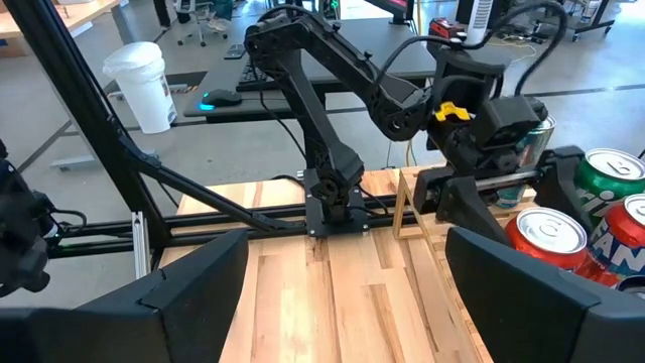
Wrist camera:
> What distance separates the lid located at (x=549, y=228) from the camera? No need to be exact. Tell me briefly.
Roughly 11 in.
> By how much, and which way, is the green sprite can located at (x=610, y=175) off to the side of the gripper? No need to be exact. Tell me briefly.
11 in right, more or less.
> how far left or right do the fingers have to go to be in line with the lid located at (x=549, y=228)
No need to be exact. Tell me briefly.
Around 8 in right.
> How far forward must the end effector still travel before its fingertips draw even with the green sprite can located at (x=610, y=175)? No need to be exact. Tell me briefly.
That'd be 9 in.
